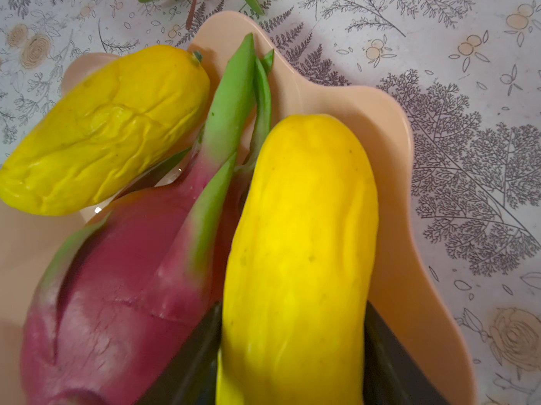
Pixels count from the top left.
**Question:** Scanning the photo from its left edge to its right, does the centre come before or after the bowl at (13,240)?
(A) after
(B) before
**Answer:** (A) after

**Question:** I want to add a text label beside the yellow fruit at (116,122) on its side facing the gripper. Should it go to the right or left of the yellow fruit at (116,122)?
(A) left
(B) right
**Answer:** (B) right

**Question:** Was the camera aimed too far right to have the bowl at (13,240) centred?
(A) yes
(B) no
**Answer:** (A) yes

